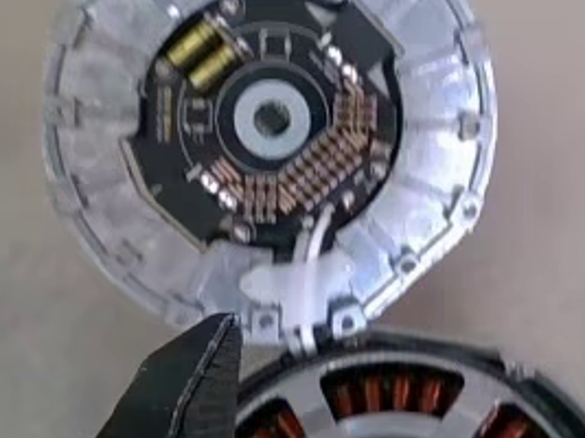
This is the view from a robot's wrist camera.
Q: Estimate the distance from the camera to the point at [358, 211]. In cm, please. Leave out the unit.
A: 16.1
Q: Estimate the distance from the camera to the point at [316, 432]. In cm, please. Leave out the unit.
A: 14.7
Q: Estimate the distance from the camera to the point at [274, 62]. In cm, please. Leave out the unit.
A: 16.3
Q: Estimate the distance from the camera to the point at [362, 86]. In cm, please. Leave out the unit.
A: 16.3
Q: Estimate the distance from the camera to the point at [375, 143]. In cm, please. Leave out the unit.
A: 16.3
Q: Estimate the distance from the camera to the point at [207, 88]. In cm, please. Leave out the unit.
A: 16.3
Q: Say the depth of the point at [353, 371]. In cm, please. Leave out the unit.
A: 15.3
